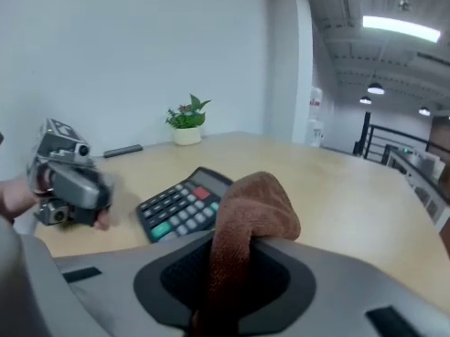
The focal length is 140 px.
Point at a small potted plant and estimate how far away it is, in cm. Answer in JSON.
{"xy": [186, 123], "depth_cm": 59.0}
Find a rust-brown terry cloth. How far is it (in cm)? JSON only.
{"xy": [254, 207], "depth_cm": 9.9}
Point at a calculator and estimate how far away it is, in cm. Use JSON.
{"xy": [186, 207], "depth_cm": 19.3}
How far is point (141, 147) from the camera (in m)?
0.537
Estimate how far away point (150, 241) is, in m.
0.147
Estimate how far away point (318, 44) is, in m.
2.297
